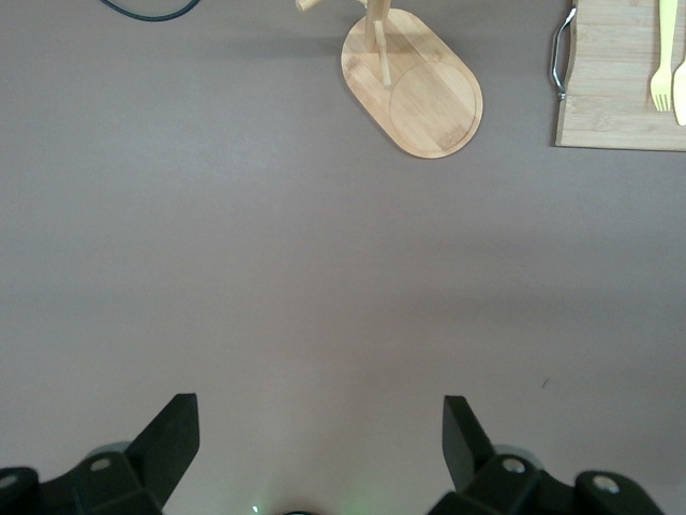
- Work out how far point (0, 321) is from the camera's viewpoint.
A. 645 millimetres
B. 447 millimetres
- A
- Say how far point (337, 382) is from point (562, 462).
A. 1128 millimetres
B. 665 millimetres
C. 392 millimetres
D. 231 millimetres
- C
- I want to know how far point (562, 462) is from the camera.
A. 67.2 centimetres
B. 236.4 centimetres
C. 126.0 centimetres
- A
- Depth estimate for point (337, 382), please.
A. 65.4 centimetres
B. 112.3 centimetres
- A
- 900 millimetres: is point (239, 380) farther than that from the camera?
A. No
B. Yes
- A
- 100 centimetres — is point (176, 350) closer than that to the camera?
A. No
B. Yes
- B
